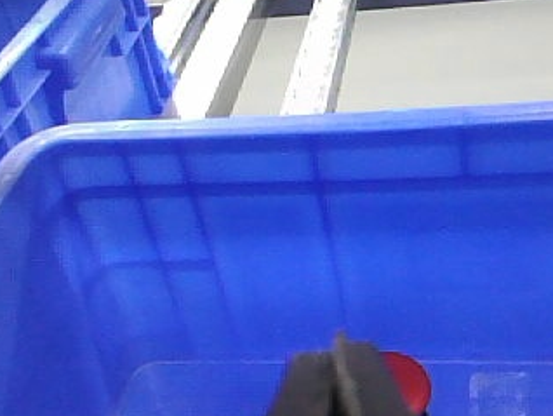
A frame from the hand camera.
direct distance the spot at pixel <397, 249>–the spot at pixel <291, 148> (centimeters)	7.6
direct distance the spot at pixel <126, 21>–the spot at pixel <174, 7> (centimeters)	27.0
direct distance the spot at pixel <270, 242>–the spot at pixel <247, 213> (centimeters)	2.1
